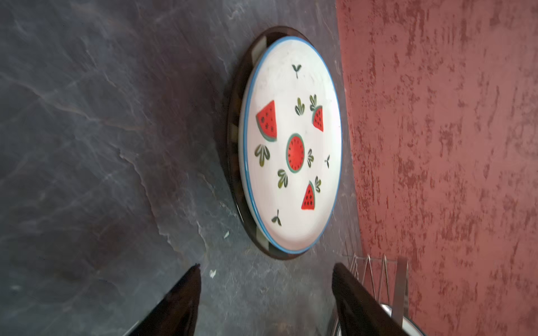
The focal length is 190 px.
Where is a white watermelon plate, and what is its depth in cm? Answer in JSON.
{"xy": [293, 145], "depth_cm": 20.7}
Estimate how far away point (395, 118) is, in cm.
39.3
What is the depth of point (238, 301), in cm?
17.4
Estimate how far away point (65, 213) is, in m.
0.088
